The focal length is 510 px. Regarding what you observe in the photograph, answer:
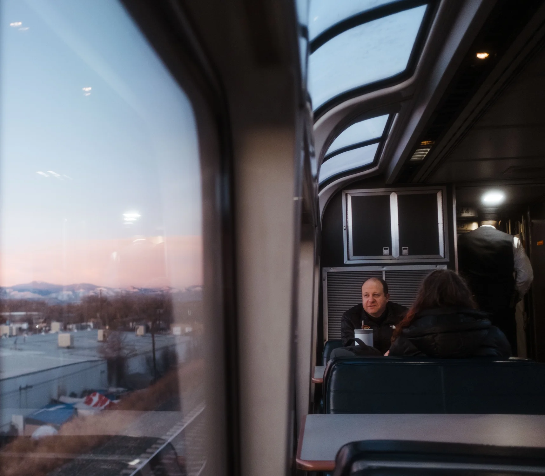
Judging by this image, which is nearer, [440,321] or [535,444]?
[535,444]

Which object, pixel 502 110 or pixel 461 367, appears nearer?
pixel 461 367

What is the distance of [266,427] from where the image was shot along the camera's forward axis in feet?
5.46

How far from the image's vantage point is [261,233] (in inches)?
65.2

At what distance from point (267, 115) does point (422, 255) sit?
4.95 meters

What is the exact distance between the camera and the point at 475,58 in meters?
2.82

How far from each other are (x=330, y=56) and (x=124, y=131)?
2.01 meters

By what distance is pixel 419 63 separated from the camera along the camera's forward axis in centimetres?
332

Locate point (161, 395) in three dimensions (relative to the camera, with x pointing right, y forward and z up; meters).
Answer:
(-0.27, 1.24, -0.39)

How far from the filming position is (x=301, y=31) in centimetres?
113

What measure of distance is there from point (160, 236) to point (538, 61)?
8.57ft

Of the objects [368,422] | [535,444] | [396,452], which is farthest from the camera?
[368,422]

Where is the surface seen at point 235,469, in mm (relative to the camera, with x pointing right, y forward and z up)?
(-123, 1687, -772)

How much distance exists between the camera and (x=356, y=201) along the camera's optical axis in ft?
20.6

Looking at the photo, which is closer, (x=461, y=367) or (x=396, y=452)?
(x=396, y=452)

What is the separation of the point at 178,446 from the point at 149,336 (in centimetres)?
36

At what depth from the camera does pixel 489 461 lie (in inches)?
29.9

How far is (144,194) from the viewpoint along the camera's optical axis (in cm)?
115

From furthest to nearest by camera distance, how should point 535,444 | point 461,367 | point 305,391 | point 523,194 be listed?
1. point 523,194
2. point 305,391
3. point 461,367
4. point 535,444

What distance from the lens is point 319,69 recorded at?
2.84 meters

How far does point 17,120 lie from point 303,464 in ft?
3.42

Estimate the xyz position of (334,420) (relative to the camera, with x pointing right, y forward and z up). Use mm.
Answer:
(206, 1691, -610)

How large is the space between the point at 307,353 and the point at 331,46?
3.04 m
